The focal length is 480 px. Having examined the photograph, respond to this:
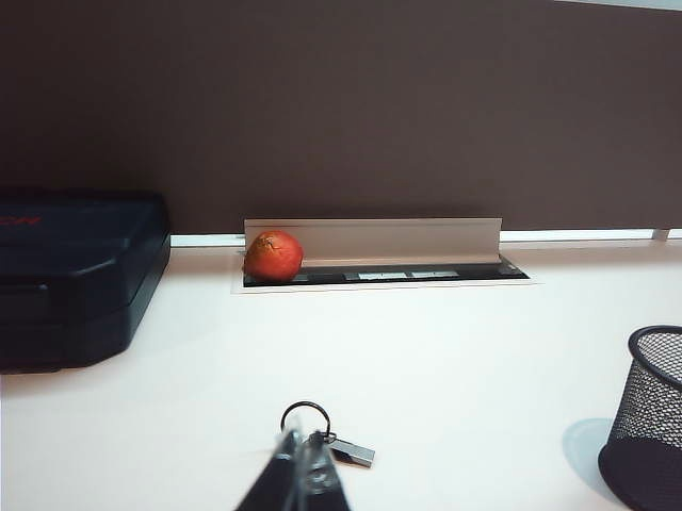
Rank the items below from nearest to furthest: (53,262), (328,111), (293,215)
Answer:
(53,262)
(328,111)
(293,215)

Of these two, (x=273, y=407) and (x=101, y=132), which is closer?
(x=273, y=407)

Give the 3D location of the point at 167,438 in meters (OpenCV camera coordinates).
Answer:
(-0.129, 0.129, 0.346)

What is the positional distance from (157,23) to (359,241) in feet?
1.183

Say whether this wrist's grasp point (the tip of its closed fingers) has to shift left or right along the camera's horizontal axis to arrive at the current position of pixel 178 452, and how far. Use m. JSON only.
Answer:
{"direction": "left", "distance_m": 0.108}

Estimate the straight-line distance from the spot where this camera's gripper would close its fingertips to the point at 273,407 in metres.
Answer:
0.303

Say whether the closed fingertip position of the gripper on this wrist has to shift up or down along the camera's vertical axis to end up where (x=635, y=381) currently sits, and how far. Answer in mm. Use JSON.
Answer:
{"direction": "down", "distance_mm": 41}

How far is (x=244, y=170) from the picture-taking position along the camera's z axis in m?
0.646

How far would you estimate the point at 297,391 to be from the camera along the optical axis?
1.315 feet

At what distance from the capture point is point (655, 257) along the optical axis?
29.34 inches

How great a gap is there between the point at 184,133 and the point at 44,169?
178mm

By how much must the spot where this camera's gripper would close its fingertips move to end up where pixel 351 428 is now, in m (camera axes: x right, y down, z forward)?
(0.010, 0.091, 0.269)

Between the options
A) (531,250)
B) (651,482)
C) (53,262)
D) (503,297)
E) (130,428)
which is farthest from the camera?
(531,250)

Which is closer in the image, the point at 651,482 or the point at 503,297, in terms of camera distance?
the point at 651,482

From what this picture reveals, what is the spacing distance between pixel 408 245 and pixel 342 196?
0.386 ft

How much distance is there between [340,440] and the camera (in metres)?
0.346

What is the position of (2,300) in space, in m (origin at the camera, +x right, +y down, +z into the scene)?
(-0.272, 0.034, 0.380)

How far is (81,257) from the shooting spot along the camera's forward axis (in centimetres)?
41.4

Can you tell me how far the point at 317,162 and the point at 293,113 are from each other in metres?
0.071

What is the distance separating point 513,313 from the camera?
0.550 metres

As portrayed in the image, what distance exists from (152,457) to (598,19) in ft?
2.349

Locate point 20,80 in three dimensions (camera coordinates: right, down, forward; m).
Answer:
(-0.381, -0.204, 0.560)

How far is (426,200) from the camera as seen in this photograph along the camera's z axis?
70.8 cm

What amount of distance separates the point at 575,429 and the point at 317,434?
0.200 m

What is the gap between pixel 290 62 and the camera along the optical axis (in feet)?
1.969

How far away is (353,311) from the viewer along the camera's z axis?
0.534 meters
